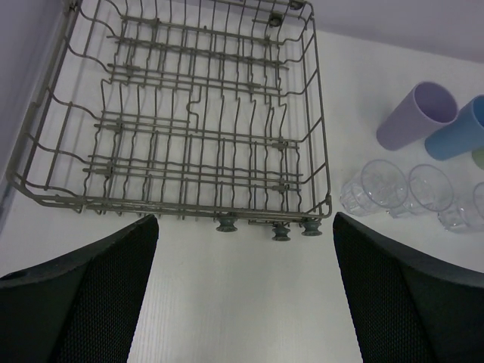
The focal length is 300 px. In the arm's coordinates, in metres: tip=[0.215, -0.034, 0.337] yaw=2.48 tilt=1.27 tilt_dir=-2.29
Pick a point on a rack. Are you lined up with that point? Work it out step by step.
Rack: pixel (177, 109)
Spot straight below the gripper: (204, 275)
Offset right in the image ≈ -0.064 m
Offset up in the image ≈ 0.289 m
Image right, in the arm's axes = (cos(yaw), sin(yaw)) = (cos(2.48), sin(2.48)) = (-0.789, 0.614)
Image up, in the arm's axes = (-sin(yaw), cos(yaw)) = (-0.614, -0.789)
Move = offset right · image right + offset up · image up = -0.064 · (-0.789, 0.614) + 0.289 · (-0.614, -0.789) = (-0.127, -0.267) m
New position = tip + move = (0.215, -0.034) + (-0.127, -0.267) = (0.088, -0.301) m
Length of the move = √((-0.127)² + (-0.267)²) = 0.296 m
Lined up (within 0.02 m)? 0.296 ≥ 0.02, so no
